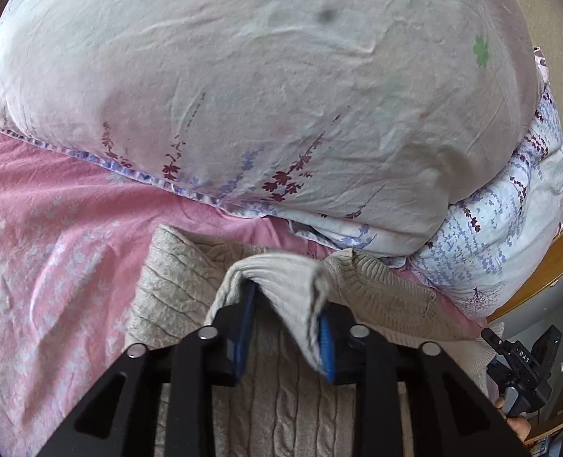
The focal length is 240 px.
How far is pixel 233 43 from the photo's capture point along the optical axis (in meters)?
0.07

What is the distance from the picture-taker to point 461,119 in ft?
0.35

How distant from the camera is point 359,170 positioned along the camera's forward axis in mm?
134

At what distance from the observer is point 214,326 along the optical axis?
82 mm

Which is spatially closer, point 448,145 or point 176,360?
point 176,360

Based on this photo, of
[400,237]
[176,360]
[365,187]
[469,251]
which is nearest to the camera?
[176,360]

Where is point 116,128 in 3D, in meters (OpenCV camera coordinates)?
(-0.085, -0.051, 0.094)

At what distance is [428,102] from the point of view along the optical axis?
0.322ft

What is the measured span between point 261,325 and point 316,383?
0.157ft

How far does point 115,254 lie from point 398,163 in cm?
18.0

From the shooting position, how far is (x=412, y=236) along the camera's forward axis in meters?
0.21

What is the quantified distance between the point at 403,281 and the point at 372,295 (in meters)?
0.09

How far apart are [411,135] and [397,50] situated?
50 mm

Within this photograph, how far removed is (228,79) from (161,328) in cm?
11.7

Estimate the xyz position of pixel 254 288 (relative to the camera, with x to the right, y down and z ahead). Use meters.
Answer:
(-0.013, 0.028, 0.110)

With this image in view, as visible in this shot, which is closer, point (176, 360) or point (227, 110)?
point (176, 360)

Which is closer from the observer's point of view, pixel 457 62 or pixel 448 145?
pixel 457 62

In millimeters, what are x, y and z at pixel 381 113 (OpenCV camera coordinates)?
(49, -57, 102)

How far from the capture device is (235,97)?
3.67 inches

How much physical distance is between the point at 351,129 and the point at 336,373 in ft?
0.35

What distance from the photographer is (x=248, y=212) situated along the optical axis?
0.19 meters

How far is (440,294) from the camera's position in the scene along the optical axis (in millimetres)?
351

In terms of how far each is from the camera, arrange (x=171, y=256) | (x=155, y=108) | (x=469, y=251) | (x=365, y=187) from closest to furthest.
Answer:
(x=155, y=108)
(x=171, y=256)
(x=365, y=187)
(x=469, y=251)
